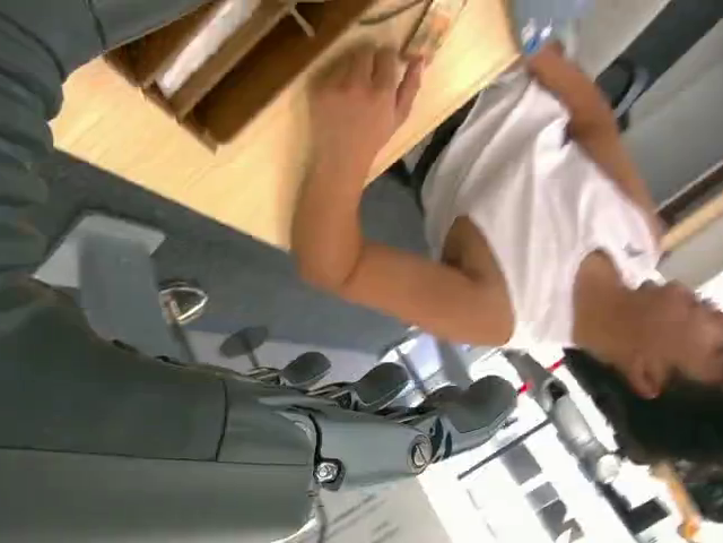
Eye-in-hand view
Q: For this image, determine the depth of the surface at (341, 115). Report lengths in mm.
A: 487
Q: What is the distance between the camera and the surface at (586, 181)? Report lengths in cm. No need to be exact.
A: 78
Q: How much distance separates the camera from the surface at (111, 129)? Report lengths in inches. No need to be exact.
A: 17
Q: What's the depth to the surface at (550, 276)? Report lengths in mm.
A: 741
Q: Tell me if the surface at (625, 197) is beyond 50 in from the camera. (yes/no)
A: No.
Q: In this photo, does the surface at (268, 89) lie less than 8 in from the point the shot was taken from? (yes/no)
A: No.
